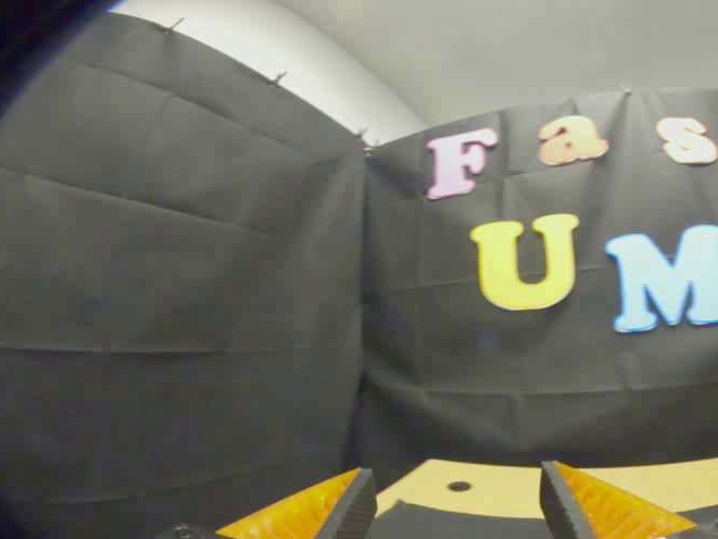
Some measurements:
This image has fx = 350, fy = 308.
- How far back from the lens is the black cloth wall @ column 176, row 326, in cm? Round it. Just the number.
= 97
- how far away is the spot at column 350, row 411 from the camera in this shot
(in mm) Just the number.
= 1441
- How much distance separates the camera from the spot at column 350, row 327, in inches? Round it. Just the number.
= 61
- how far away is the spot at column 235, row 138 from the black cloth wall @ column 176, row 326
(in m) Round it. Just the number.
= 0.80
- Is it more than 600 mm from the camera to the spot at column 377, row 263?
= Yes.
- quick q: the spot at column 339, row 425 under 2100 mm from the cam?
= Yes.
